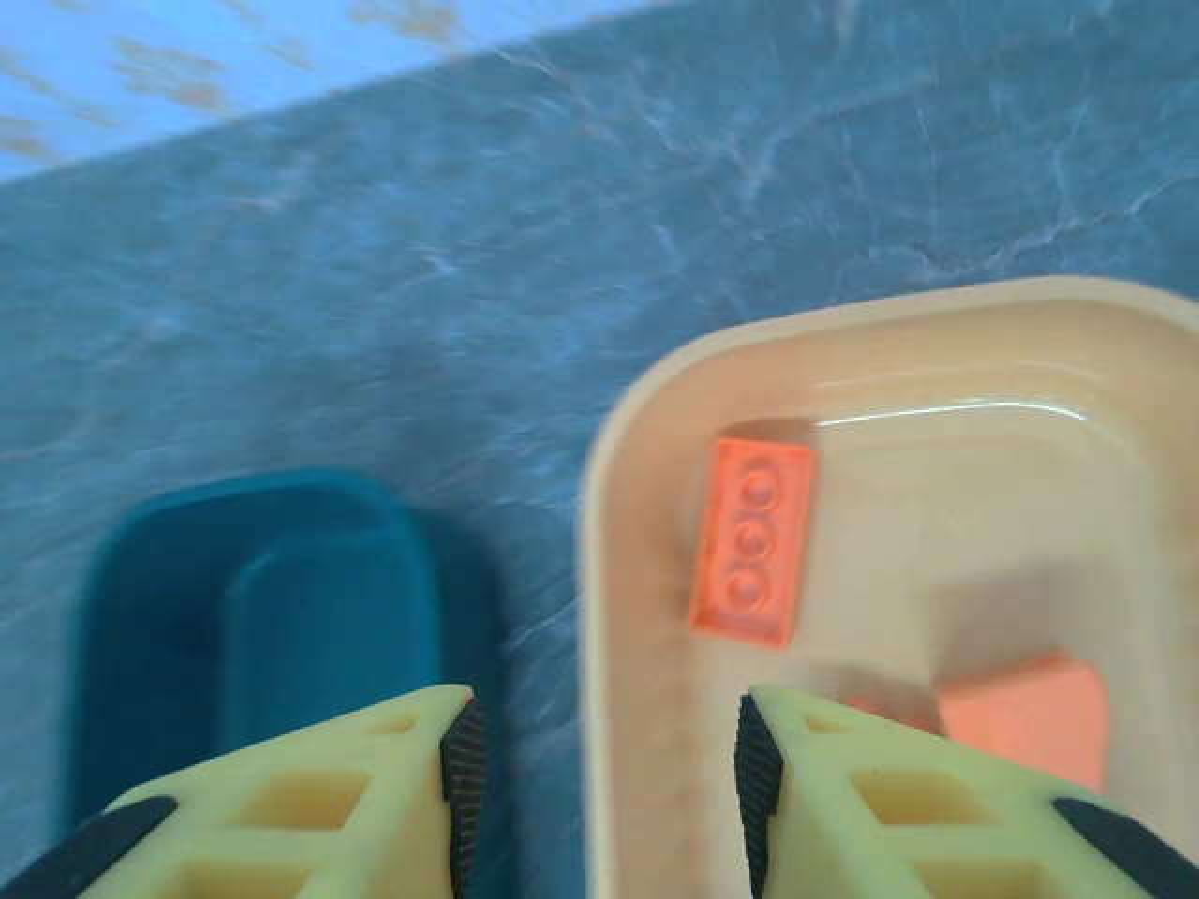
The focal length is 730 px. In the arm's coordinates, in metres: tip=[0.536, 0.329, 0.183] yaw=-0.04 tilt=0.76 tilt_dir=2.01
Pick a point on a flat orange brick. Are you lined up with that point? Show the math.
Flat orange brick: at (754, 540)
Going straight down, the gripper lands at: (805, 645)
Offset right in the picture ≈ -0.012 m
Offset up in the picture ≈ 0.034 m
Picture right, in the arm's axes = (cos(yaw), sin(yaw)) = (cos(-0.04), sin(-0.04)) = (0.999, -0.040)
Picture up, in the arm's axes = (-sin(yaw), cos(yaw)) = (0.040, 0.999)
Move = offset right × picture right + offset up × picture up = -0.012 × (0.999, -0.040) + 0.034 × (0.040, 0.999) = (-0.011, 0.034) m
New position = tip + move = (0.536, 0.329) + (-0.011, 0.034) = (0.525, 0.363) m
Distance to move = √((-0.011)² + 0.034²) = 0.036 m
Lined up (within 0.02 m)? 0.036 ≥ 0.02, so no
